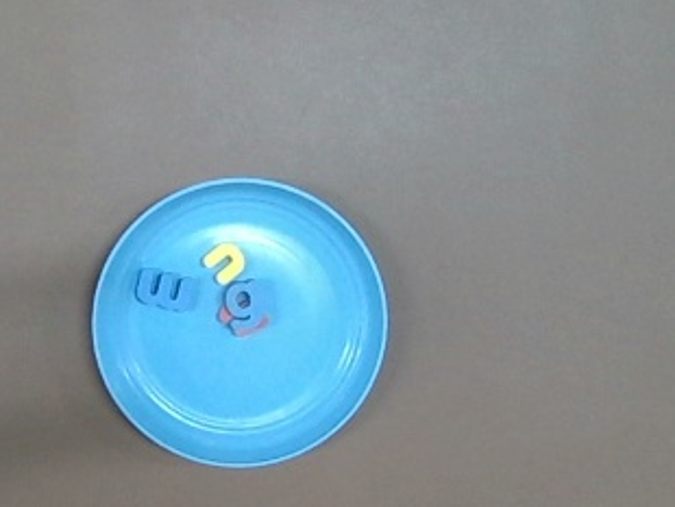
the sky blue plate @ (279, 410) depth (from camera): 58.8 centimetres
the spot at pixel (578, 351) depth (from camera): 62.4 centimetres
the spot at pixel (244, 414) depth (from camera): 58.5 centimetres
